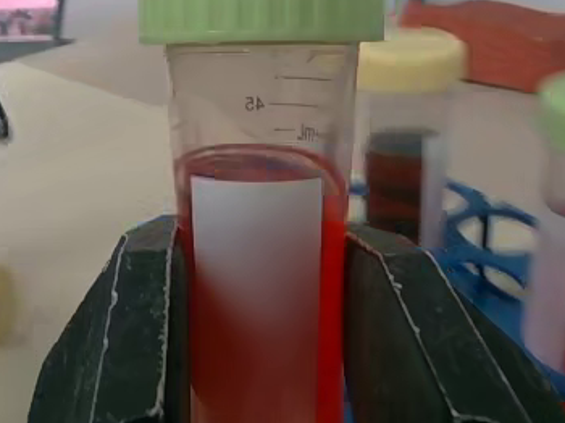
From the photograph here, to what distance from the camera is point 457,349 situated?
0.068 meters

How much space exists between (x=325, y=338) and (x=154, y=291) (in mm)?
32

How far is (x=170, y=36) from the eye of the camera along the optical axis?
7.4 centimetres

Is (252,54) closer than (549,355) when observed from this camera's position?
Yes

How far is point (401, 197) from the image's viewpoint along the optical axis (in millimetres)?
219

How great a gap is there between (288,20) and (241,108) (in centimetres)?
1.2

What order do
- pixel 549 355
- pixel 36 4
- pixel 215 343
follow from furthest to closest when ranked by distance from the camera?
pixel 36 4 → pixel 549 355 → pixel 215 343

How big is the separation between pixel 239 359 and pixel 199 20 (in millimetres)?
46

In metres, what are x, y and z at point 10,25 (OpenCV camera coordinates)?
(-0.482, -0.332, 1.066)

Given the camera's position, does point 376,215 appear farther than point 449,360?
Yes

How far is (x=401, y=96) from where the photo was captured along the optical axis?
0.200 metres

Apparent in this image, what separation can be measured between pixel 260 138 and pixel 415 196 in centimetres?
14.8

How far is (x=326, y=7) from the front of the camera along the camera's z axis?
7.2 cm

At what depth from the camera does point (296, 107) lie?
78 millimetres

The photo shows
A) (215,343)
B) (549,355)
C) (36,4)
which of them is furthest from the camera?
(36,4)

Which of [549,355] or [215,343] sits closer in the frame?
[215,343]

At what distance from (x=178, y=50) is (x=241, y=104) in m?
0.011

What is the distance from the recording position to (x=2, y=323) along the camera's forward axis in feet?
0.860

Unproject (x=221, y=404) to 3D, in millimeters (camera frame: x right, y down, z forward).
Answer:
(-9, 27, 92)

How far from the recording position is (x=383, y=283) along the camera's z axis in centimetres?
8.2

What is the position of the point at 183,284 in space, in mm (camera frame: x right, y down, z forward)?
(-12, 9, 80)

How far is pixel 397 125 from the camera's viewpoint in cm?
20.7
